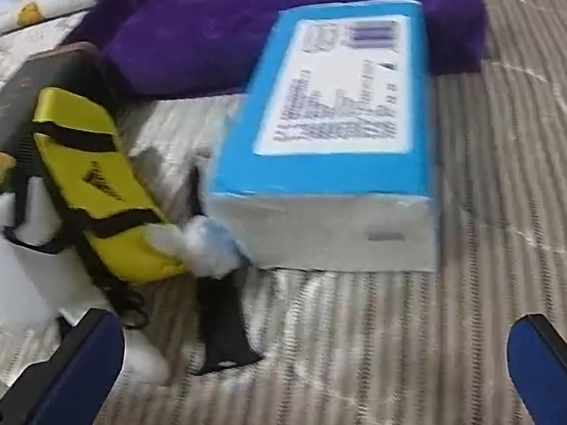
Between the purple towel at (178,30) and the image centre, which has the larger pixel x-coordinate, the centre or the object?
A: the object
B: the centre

B

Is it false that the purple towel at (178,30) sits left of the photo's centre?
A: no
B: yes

A

